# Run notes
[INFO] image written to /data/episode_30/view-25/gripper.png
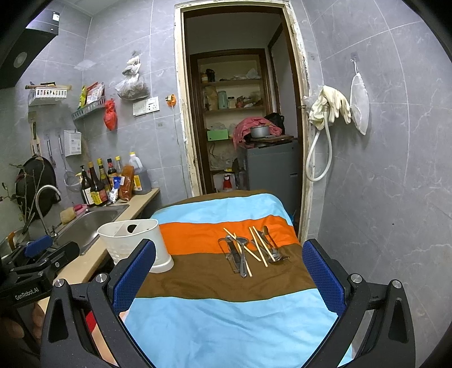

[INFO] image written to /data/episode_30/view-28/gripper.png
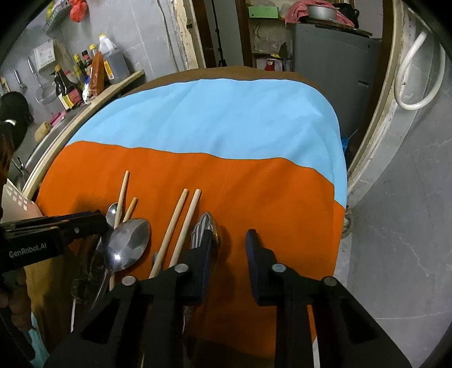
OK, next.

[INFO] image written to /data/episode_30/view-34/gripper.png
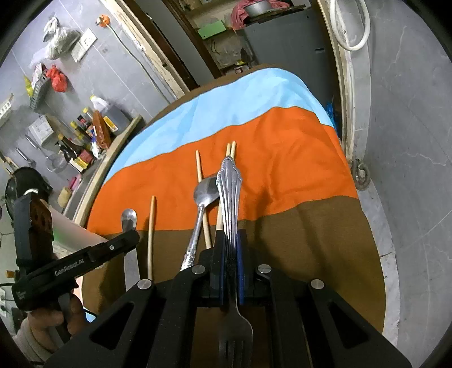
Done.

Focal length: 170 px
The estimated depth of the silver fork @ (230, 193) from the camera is 12.3 centimetres.
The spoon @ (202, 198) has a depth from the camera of 18.8 centimetres.
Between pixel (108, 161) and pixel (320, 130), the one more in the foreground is pixel (320, 130).
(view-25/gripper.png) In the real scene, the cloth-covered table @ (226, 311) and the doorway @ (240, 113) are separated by 224.2 centimetres, point to point.
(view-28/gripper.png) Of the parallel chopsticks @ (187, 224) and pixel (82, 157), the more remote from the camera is pixel (82, 157).
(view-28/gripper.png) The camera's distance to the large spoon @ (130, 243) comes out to 12.3 centimetres.
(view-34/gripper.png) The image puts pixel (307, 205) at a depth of 14.1 centimetres.
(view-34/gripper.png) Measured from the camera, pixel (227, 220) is 11.8 centimetres away.
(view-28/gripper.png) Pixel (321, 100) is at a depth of 19.1 centimetres.
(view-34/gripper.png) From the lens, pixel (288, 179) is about 16.5 centimetres away.
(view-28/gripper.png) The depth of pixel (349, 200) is 80.0 centimetres.
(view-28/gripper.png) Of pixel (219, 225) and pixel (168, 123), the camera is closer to pixel (219, 225).
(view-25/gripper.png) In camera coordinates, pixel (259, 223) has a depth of 56.1 centimetres.
